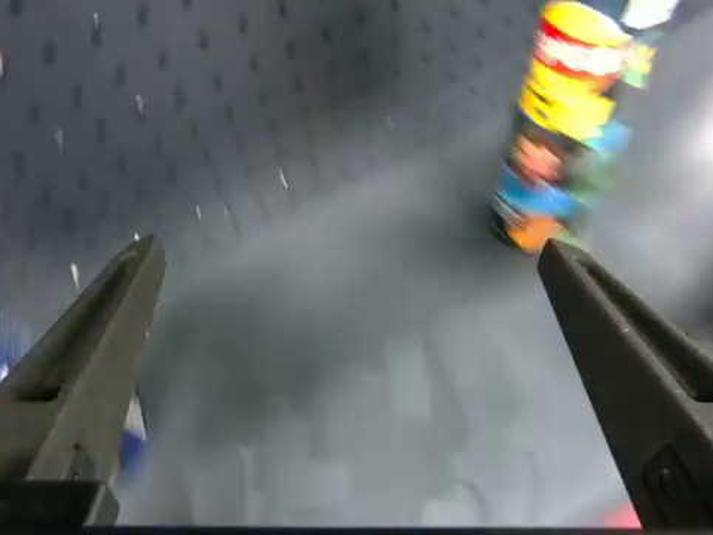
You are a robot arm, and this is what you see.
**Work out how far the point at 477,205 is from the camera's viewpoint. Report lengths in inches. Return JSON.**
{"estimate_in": 15.4}

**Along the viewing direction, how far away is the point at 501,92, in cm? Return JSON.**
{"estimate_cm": 44.4}

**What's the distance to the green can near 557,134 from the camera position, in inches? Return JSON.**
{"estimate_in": 10.7}

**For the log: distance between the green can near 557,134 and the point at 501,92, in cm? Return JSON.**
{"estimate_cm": 19.2}

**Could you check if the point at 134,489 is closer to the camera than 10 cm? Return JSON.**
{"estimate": false}

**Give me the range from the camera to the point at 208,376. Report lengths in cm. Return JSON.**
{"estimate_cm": 32.3}

